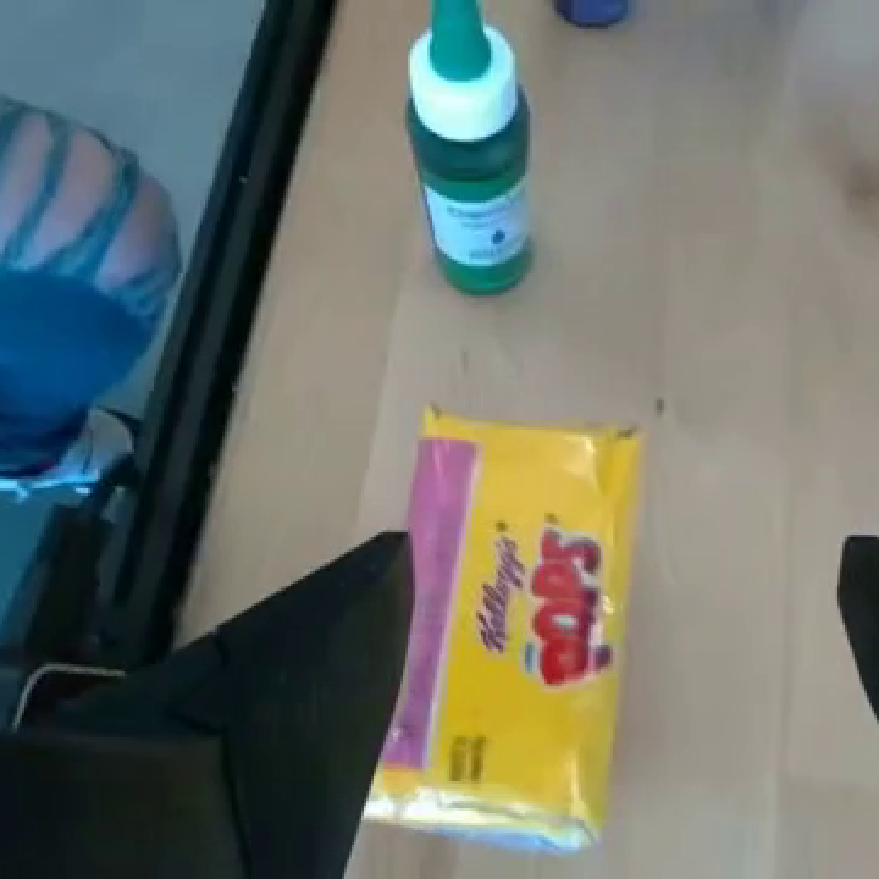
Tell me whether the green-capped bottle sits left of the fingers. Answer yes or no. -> yes
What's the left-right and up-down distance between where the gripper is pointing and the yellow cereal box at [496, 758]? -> Roughly 2.0 centimeters to the left and 3.4 centimeters down.
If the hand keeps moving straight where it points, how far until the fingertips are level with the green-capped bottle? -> Roughly 12.4 centimeters ahead of the tips.
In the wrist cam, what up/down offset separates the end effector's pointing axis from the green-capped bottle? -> 6.1 centimeters up in the wrist view.
